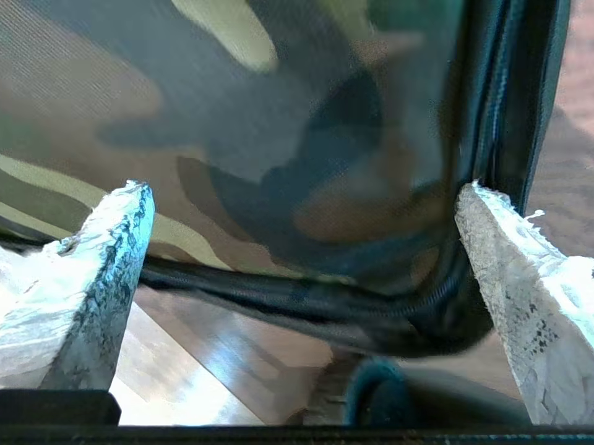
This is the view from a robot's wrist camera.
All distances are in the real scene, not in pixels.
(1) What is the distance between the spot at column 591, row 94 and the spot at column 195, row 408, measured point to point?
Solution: I'd say 37.5 inches.
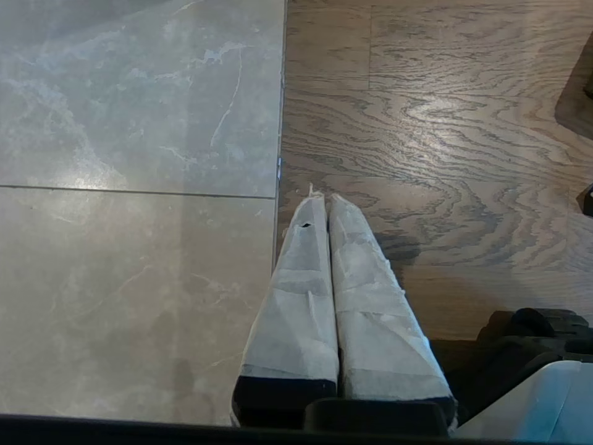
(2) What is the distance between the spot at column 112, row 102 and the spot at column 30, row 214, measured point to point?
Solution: I'd say 8.5 inches.
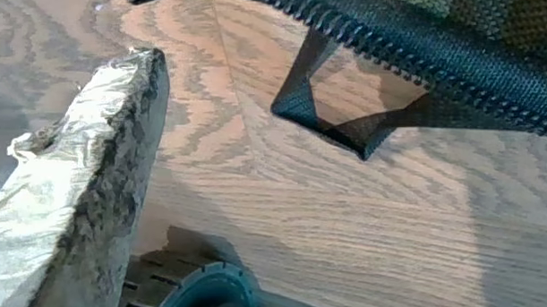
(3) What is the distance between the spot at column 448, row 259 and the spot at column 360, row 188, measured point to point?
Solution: I'd say 2.6 inches.
